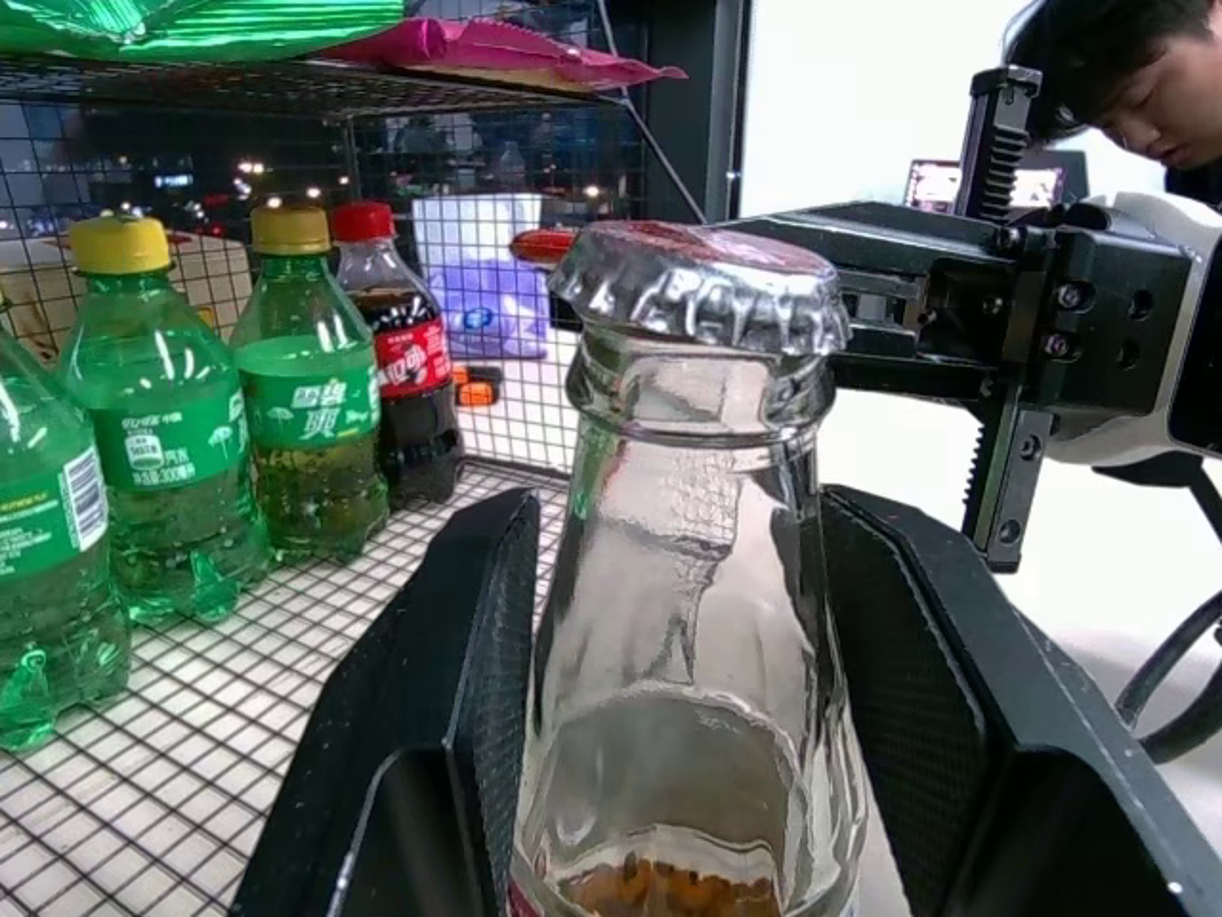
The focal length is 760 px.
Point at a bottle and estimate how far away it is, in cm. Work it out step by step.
Position in the image: (146, 367)
Edges: (108, 218), (213, 621)
Size in the image = √((213 − 108)² + (621 − 218)²) = 416 px
Actual size ≈ 15.9 cm
Depth = focal length × actual size / size in the image = 760 × 15.9 / 416 = 29.0 cm
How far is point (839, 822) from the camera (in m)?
0.095
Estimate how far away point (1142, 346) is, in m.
0.142
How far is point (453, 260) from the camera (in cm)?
65.9
